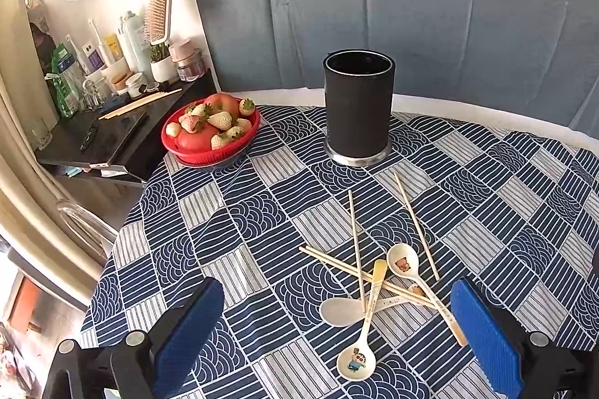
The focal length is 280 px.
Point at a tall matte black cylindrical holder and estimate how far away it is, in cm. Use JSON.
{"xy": [358, 77], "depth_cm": 34.5}
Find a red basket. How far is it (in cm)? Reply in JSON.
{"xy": [205, 157], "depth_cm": 39.9}
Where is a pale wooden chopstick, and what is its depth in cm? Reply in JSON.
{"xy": [406, 201], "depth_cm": 40.8}
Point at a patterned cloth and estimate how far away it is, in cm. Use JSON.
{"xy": [515, 211], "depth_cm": 39.1}
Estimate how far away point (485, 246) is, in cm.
35.6
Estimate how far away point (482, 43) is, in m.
0.443
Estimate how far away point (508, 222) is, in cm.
37.7
